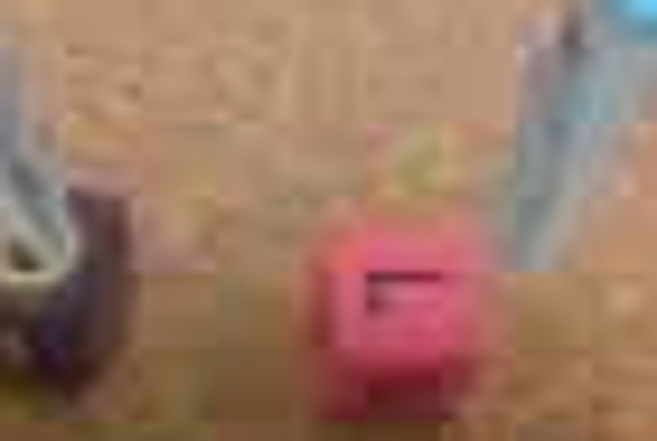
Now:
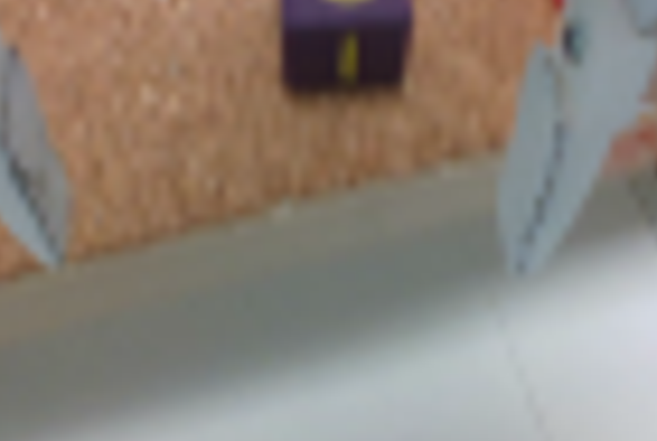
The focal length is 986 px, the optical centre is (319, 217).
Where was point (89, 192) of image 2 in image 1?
out of view
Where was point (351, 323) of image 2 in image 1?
out of view
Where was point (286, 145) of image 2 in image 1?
out of view
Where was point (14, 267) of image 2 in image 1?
out of view
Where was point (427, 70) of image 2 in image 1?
[130, 385]
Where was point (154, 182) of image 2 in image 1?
out of view
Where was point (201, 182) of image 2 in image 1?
out of view
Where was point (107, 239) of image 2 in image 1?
out of view
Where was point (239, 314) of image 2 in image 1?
out of view
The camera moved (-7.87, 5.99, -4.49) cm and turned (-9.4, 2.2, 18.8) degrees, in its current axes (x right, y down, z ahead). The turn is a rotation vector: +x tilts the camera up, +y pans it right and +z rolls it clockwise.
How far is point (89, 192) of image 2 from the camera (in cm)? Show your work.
Same point in image 1: out of view, so can't triangulate
Depth ≈ 27.2 cm
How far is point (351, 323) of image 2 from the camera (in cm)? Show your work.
Same point in image 1: out of view, so can't triangulate
Depth ≈ 37.1 cm
